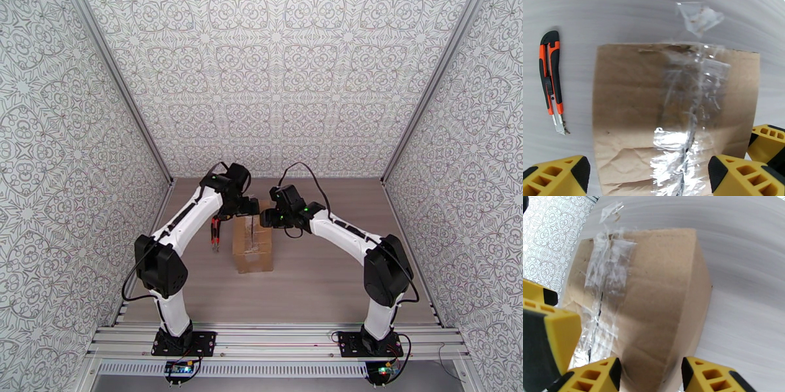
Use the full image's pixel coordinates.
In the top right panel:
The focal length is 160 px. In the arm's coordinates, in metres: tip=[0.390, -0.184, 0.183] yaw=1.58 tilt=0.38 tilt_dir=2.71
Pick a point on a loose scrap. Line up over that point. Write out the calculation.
Loose scrap: at (698, 17)
Spot straight below the gripper: (644, 153)
Error right in the image ≈ 0.131 m
Error up in the image ≈ 0.167 m
Image right, in the arm's axes = (cos(yaw), sin(yaw)) = (cos(1.58), sin(1.58)) = (-0.009, 1.000)
Image up, in the arm's axes = (-sin(yaw), cos(yaw)) = (-1.000, -0.009)
Move = error right × image right + error up × image up = 0.131 × (-0.009, 1.000) + 0.167 × (-1.000, -0.009) = (-0.168, 0.129) m
Target = tip + move = (0.390, -0.184) + (-0.168, 0.129) = (0.222, -0.055) m
Distance to move = √((-0.168)² + 0.129²) = 0.212 m
Lined up before moving (within 0.02 m)? 0.212 ≥ 0.02, so no
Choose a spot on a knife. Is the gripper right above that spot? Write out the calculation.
Knife: at (551, 81)
Spot straight below the gripper: (644, 153)
Error right in the image ≈ -0.136 m
Error up in the image ≈ 0.048 m
Image right, in the arm's axes = (cos(yaw), sin(yaw)) = (cos(1.58), sin(1.58)) = (-0.009, 1.000)
Image up, in the arm's axes = (-sin(yaw), cos(yaw)) = (-1.000, -0.009)
Move = error right × image right + error up × image up = -0.136 × (-0.009, 1.000) + 0.048 × (-1.000, -0.009) = (-0.047, -0.136) m
Target = tip + move = (0.390, -0.184) + (-0.047, -0.136) = (0.343, -0.320) m
Distance to move = √((-0.047)² + (-0.136)²) = 0.144 m
Lined up (within 0.02 m)? 0.144 ≥ 0.02, so no
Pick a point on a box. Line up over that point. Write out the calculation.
Box: at (631, 106)
Spot straight below the gripper: (644, 153)
Error right in the image ≈ -0.009 m
Error up in the image ≈ 0.037 m
Image right, in the arm's axes = (cos(yaw), sin(yaw)) = (cos(1.58), sin(1.58)) = (-0.009, 1.000)
Image up, in the arm's axes = (-sin(yaw), cos(yaw)) = (-1.000, -0.009)
Move = error right × image right + error up × image up = -0.009 × (-0.009, 1.000) + 0.037 × (-1.000, -0.009) = (-0.037, -0.009) m
Target = tip + move = (0.390, -0.184) + (-0.037, -0.009) = (0.353, -0.193) m
Distance to move = √((-0.037)² + (-0.009)²) = 0.038 m
Lined up before moving (within 0.02 m)? 0.038 ≥ 0.02, so no
